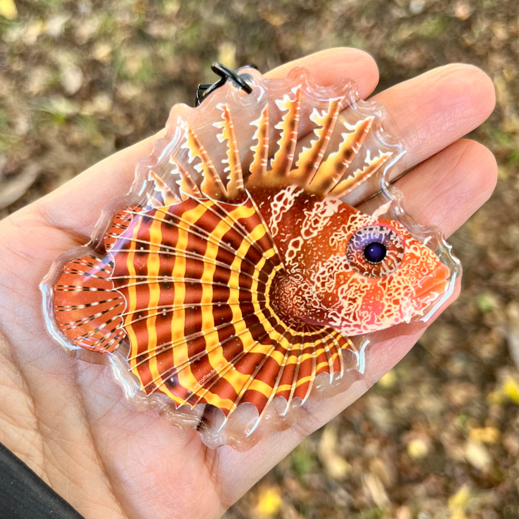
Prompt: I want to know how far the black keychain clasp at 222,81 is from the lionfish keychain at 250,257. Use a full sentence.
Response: The estimated distance from the lionfish keychain at 250,257 to the black keychain clasp at 222,81 is 1.4in.

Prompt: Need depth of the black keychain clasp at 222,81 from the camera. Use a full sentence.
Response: The black keychain clasp at 222,81 is at a depth of 6.5in.

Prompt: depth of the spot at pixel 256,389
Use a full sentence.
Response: The spot at pixel 256,389 has a depth from the camera of 6.5in.

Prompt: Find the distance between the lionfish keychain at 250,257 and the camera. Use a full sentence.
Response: Measured from the camera, the lionfish keychain at 250,257 is 6.3in away.

